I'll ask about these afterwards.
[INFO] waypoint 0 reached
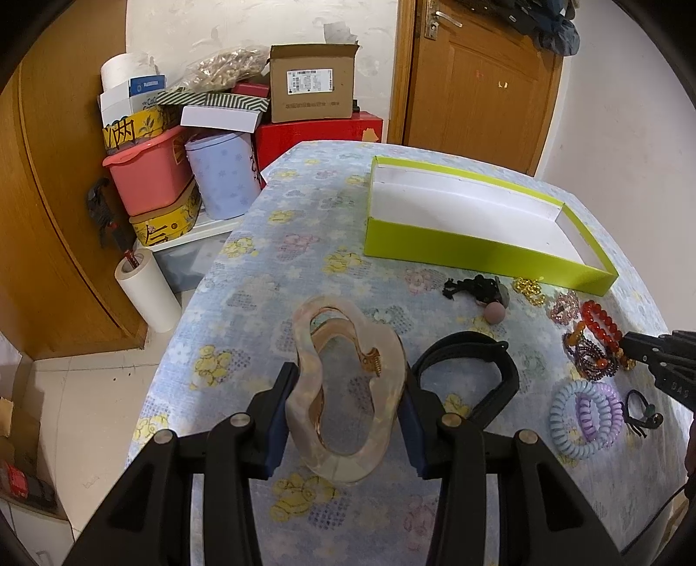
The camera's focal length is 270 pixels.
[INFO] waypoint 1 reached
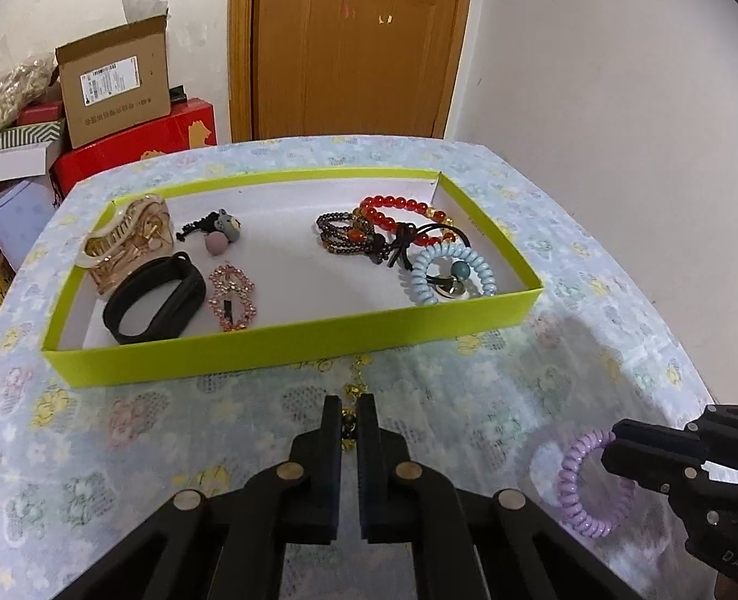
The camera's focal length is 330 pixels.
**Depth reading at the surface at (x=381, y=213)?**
roughly 24.8 cm

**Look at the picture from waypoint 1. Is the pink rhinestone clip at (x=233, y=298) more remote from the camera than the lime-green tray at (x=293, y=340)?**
yes

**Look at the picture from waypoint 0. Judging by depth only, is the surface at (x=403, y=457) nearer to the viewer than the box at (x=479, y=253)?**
yes

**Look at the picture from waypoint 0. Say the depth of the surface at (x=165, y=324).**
roughly 70.8 cm

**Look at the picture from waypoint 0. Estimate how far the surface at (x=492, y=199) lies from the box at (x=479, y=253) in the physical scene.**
roughly 16.1 cm

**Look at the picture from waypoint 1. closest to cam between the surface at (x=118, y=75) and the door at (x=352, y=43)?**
the surface at (x=118, y=75)

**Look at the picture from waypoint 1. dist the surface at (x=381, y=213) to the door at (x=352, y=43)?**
roughly 91.0 cm

